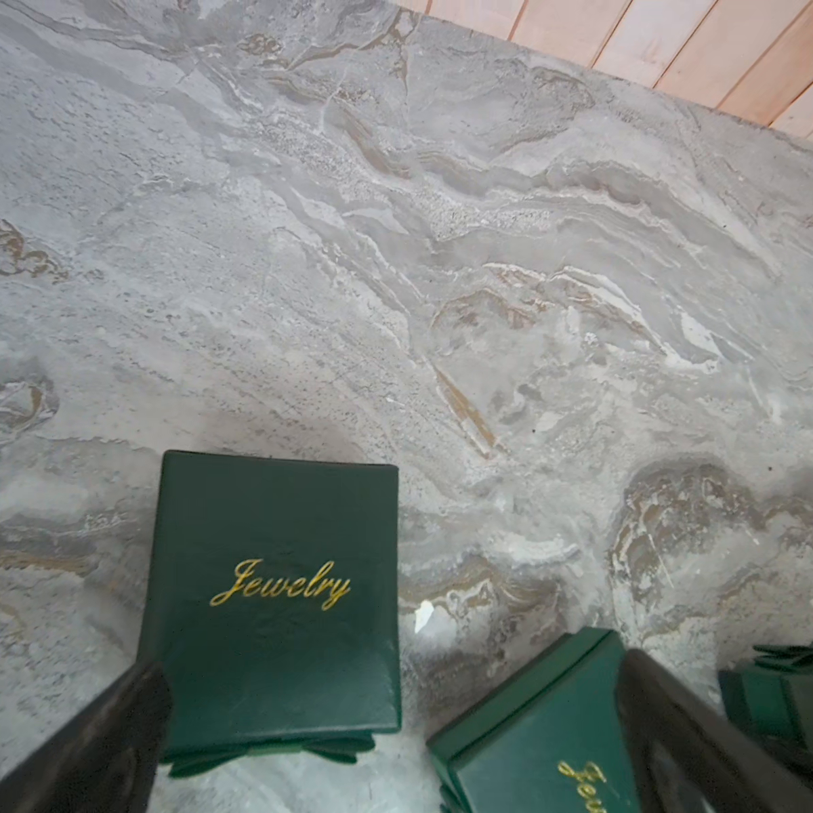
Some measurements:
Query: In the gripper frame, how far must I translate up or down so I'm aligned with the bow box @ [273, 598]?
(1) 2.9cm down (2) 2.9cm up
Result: 1
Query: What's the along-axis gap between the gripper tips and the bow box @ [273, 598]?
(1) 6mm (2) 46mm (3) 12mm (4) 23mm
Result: 2
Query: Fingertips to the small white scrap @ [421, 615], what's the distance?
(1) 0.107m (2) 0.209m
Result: 1
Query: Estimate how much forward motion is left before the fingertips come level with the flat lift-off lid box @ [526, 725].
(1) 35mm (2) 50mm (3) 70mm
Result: 1
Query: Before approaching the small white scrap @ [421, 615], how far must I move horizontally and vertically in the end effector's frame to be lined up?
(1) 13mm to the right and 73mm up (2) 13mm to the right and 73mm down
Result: 2
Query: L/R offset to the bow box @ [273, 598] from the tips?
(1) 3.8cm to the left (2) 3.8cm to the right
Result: 1
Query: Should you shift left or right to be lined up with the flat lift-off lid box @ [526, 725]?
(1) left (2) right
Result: 2
